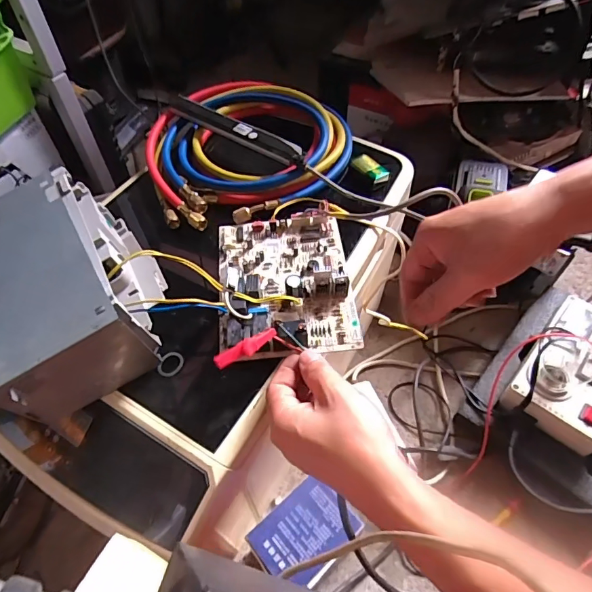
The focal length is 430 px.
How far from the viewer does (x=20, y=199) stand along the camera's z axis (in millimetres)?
371

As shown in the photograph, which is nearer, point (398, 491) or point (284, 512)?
point (398, 491)

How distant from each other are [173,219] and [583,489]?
58.8 cm

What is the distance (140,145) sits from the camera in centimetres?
112.3

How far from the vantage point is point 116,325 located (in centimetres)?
30.4

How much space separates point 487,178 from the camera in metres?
0.677

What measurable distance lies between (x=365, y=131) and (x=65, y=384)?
865 millimetres

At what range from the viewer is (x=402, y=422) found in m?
0.652

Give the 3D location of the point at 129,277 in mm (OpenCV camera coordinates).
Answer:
(-159, -18, 407)

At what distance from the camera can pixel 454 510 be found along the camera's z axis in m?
0.270

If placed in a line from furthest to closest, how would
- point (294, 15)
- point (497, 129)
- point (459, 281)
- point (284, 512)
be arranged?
point (294, 15) > point (497, 129) > point (284, 512) > point (459, 281)

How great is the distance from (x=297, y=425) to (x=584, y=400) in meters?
0.456

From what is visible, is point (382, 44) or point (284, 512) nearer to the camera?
point (284, 512)

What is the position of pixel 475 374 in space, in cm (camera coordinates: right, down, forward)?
(27.9, 12.4, 69.2)

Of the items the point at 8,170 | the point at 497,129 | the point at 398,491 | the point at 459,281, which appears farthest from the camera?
the point at 497,129

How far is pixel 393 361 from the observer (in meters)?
0.706

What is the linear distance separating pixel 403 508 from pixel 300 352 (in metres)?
0.140

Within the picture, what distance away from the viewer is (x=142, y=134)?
1.129 metres

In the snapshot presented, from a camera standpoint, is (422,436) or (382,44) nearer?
(422,436)

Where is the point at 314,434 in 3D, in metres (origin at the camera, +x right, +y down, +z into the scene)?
(0.012, 0.091, 0.283)

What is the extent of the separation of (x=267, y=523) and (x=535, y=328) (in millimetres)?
476

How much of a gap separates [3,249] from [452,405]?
1.986 ft

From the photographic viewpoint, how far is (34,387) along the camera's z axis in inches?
11.79
